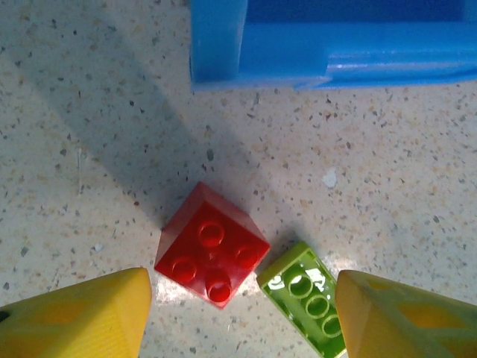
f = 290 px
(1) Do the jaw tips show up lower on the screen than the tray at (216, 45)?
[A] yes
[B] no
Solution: A
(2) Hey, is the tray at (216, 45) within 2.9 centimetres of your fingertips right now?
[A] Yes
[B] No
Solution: B
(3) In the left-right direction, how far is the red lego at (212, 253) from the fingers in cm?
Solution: left: 1.1 centimetres
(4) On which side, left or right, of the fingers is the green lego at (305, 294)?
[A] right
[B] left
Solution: A
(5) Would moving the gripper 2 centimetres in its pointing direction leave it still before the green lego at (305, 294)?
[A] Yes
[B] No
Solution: A
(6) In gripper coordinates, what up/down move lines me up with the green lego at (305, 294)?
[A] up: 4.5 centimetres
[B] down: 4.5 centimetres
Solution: B
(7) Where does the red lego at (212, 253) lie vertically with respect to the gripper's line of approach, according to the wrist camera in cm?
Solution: up: 0.1 centimetres
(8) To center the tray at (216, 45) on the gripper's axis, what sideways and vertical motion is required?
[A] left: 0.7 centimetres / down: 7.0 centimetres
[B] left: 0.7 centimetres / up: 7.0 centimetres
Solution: B
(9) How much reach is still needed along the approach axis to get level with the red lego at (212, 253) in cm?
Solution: 1.3 centimetres
